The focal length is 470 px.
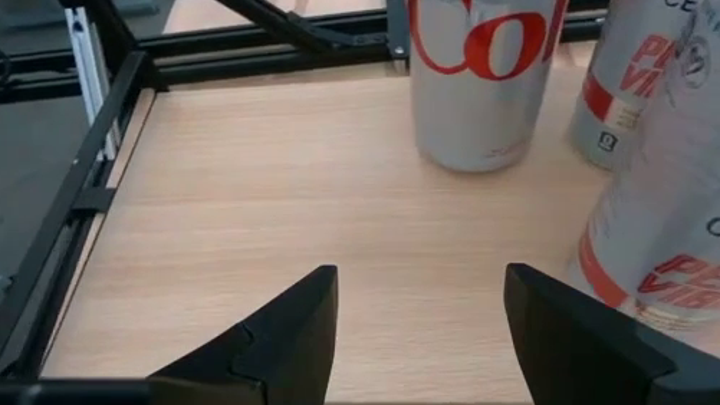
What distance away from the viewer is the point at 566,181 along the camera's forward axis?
243mm

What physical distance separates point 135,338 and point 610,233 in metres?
0.21

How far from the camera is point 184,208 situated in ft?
0.87

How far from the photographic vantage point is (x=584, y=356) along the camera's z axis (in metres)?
0.07

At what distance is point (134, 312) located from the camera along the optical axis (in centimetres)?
23.4

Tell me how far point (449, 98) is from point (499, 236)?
0.244ft

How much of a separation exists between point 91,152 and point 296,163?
109 mm

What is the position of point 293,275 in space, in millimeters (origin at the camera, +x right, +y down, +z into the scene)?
(-33, 36, 233)

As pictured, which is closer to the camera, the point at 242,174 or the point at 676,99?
the point at 676,99

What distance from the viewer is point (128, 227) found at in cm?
26.4

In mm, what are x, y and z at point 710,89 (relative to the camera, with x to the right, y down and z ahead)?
(77, -25, 98)

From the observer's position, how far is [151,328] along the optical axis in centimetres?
22.7

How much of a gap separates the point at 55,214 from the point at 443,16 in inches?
7.91

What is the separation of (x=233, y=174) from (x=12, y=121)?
2.08 m

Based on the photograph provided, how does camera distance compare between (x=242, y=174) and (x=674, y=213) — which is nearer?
(x=674, y=213)

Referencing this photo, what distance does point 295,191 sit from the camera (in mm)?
262

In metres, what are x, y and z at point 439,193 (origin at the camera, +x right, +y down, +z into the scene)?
(0.043, -0.005, 0.249)

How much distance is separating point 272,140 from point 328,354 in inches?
8.33

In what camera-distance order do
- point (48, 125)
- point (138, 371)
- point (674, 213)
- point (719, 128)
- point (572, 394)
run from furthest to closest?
point (48, 125), point (138, 371), point (674, 213), point (719, 128), point (572, 394)

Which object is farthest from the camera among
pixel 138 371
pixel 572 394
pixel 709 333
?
pixel 138 371

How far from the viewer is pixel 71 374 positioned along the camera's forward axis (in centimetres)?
22.0

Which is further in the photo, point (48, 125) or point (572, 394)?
point (48, 125)

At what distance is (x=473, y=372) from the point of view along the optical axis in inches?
7.66
